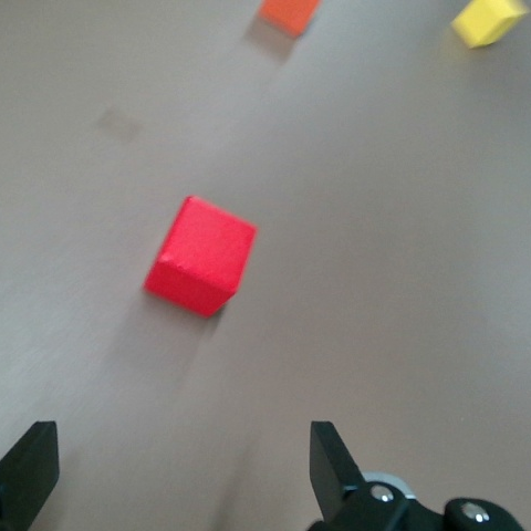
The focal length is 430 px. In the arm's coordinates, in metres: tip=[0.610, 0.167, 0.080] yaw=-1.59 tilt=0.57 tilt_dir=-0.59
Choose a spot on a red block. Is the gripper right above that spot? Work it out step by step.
Red block: pixel (200, 257)
Where the gripper would land: (144, 436)
Error right in the picture ≈ 0.021 m
Error up in the picture ≈ 0.094 m
Picture right, in the arm's axes = (cos(yaw), sin(yaw)) = (cos(-1.59), sin(-1.59)) = (-0.019, -1.000)
Picture up, in the arm's axes = (-sin(yaw), cos(yaw)) = (1.000, -0.019)
Move = error right · picture right + error up · picture up = 0.021 · (-0.019, -1.000) + 0.094 · (1.000, -0.019) = (0.094, -0.023) m
Target = tip + move = (0.610, 0.167) + (0.094, -0.023) = (0.704, 0.144) m
Length of the move = √(0.094² + (-0.023)²) = 0.097 m
Lined up (within 0.02 m)? 0.097 ≥ 0.02, so no
